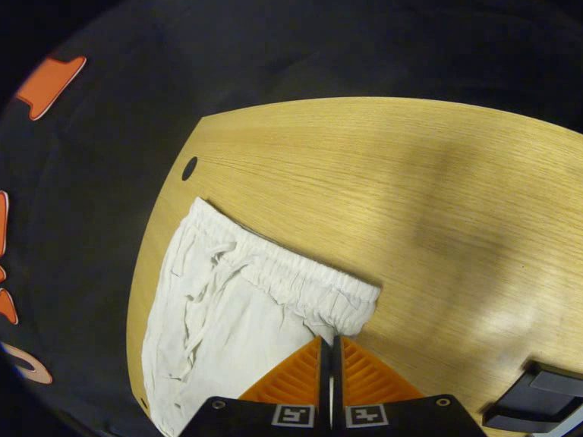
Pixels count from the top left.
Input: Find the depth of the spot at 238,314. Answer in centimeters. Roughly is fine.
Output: 20 centimeters
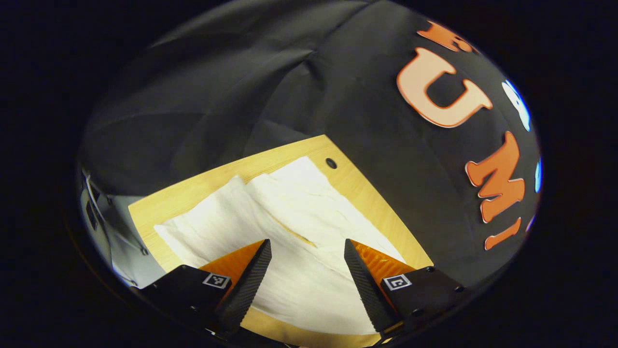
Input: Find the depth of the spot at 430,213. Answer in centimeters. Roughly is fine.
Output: 53 centimeters
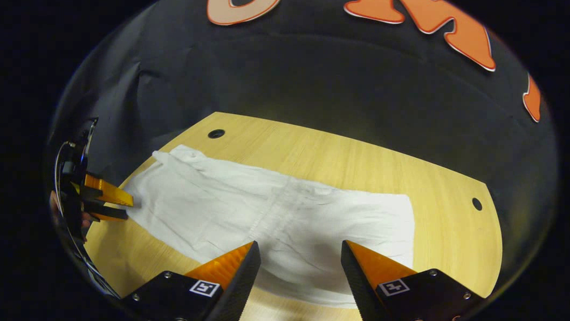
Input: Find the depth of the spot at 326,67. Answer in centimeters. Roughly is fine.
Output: 35 centimeters
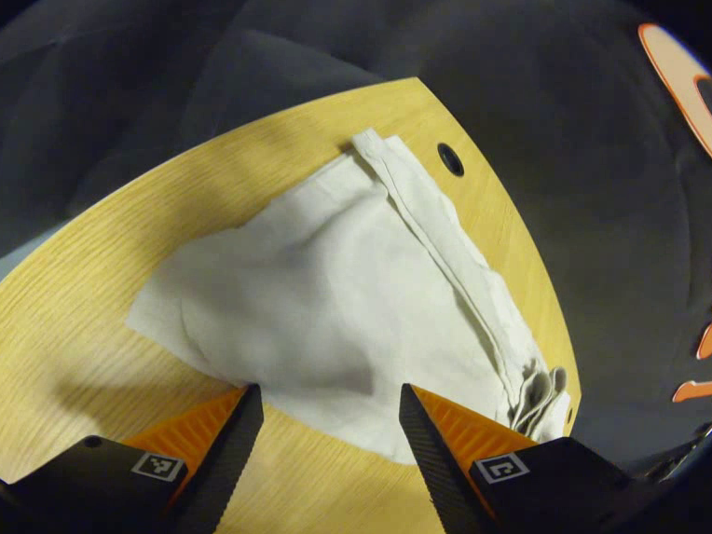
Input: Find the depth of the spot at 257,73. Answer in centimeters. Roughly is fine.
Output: 37 centimeters
